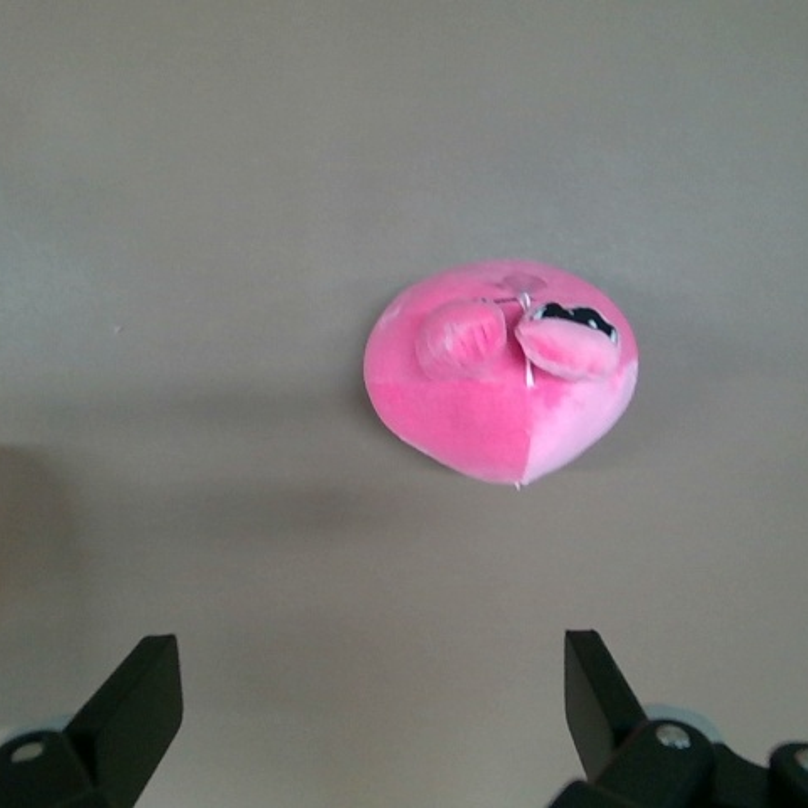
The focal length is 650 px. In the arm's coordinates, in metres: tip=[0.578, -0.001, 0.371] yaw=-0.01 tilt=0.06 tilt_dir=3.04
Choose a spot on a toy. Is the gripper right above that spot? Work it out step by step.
Toy: pixel (500, 362)
Spot straight below the gripper: (420, 446)
Error right in the picture ≈ 0.049 m
Error up in the picture ≈ 0.059 m
Picture right, in the arm's axes = (cos(yaw), sin(yaw)) = (cos(-0.01), sin(-0.01)) = (1.000, -0.010)
Picture up, in the arm's axes = (-sin(yaw), cos(yaw)) = (0.010, 1.000)
Move = error right × picture right + error up × picture up = 0.049 × (1.000, -0.010) + 0.059 × (0.010, 1.000) = (0.050, 0.059) m
Target = tip + move = (0.578, -0.001) + (0.050, 0.059) = (0.628, 0.058) m
Distance to move = √(0.050² + 0.059²) = 0.077 m
Lined up (within 0.02 m)? 0.077 ≥ 0.02, so no
